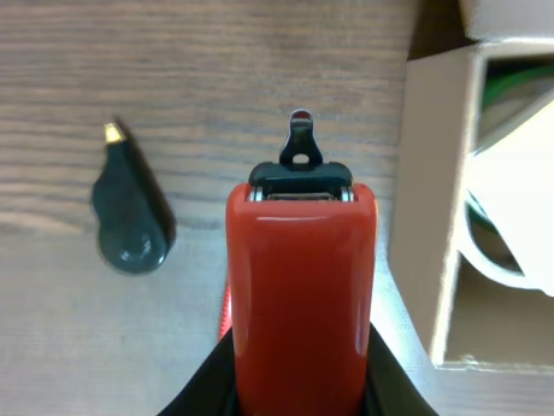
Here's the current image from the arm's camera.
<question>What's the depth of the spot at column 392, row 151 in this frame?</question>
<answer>Approximately 24.5 cm.</answer>
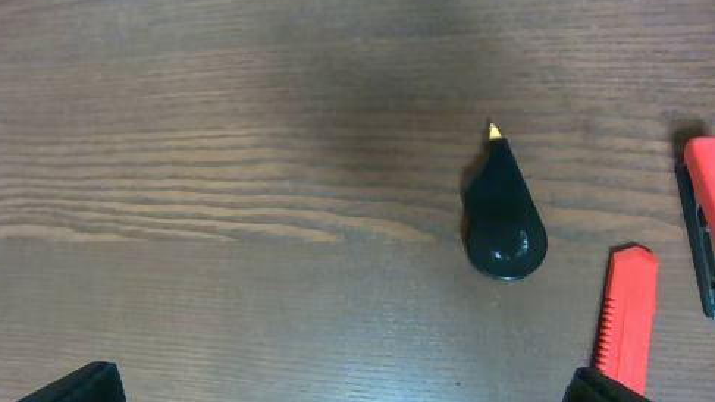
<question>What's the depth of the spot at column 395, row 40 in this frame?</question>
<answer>Approximately 33.8 cm.</answer>
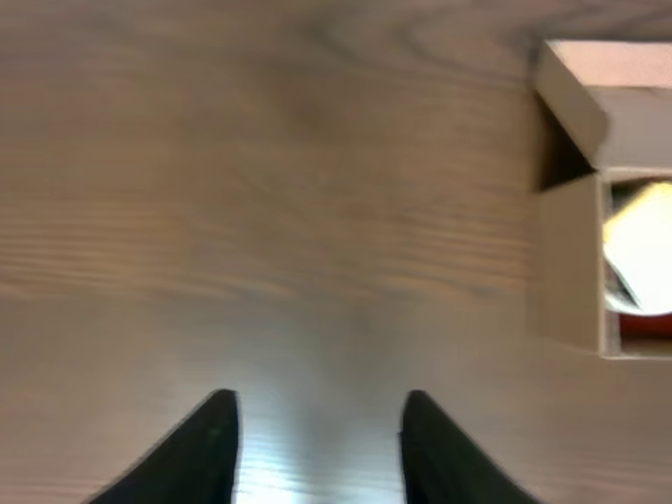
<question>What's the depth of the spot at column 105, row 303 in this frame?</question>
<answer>Approximately 39.8 cm.</answer>
